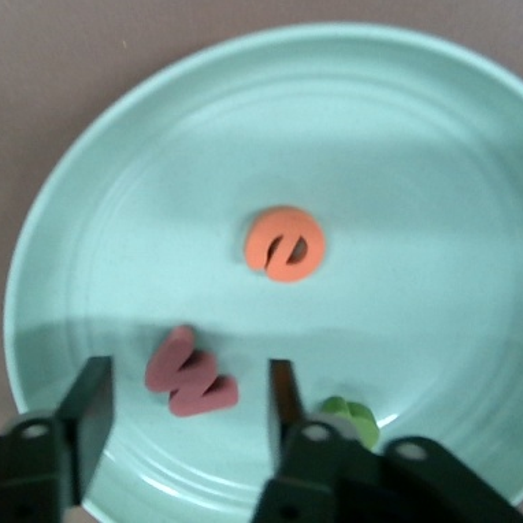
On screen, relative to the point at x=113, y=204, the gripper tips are lower.
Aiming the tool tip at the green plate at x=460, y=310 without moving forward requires 9 centimetres right and 2 centimetres up.
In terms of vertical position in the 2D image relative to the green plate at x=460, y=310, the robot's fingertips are further down.
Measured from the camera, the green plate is 19 centimetres away.
